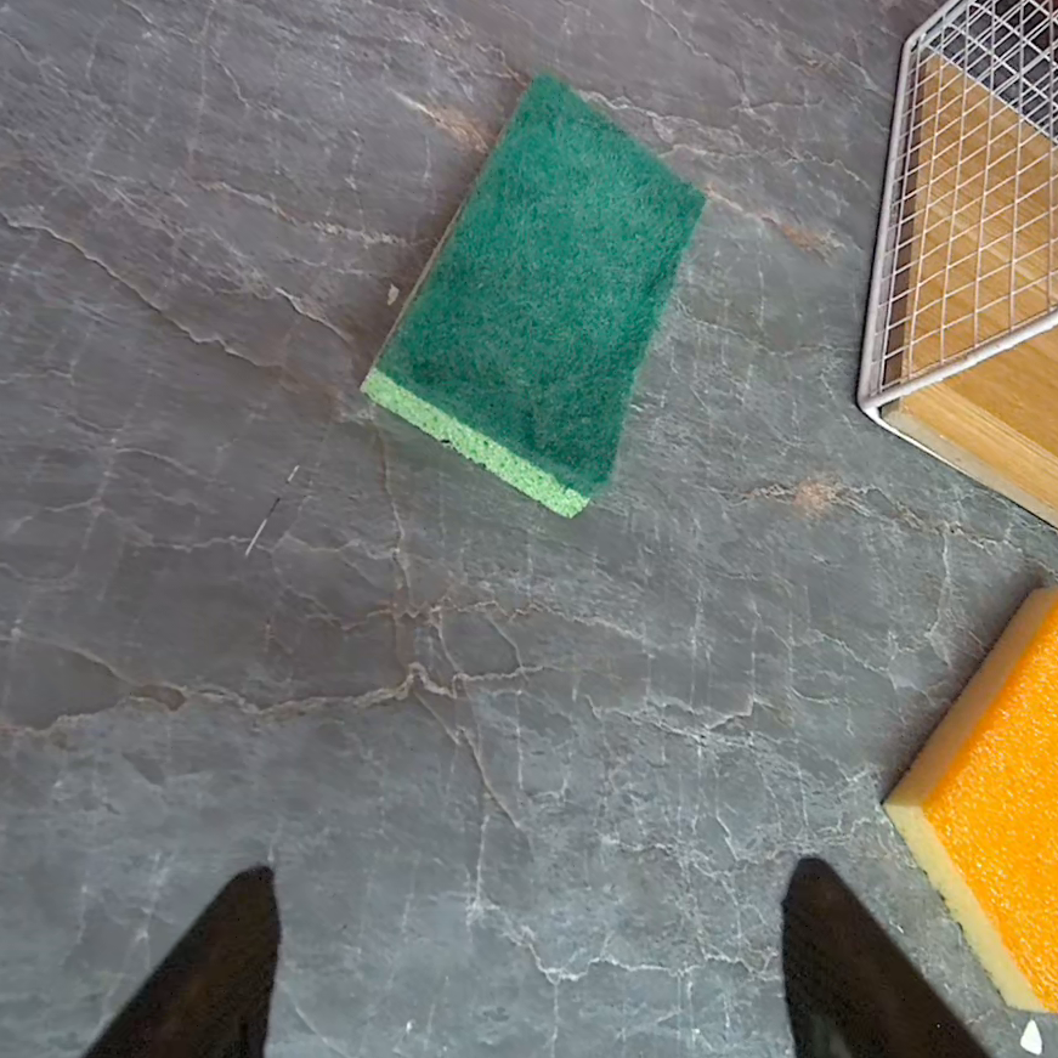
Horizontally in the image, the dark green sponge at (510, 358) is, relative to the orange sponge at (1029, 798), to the left.
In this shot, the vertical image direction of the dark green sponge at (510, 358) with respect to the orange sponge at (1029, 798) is up.
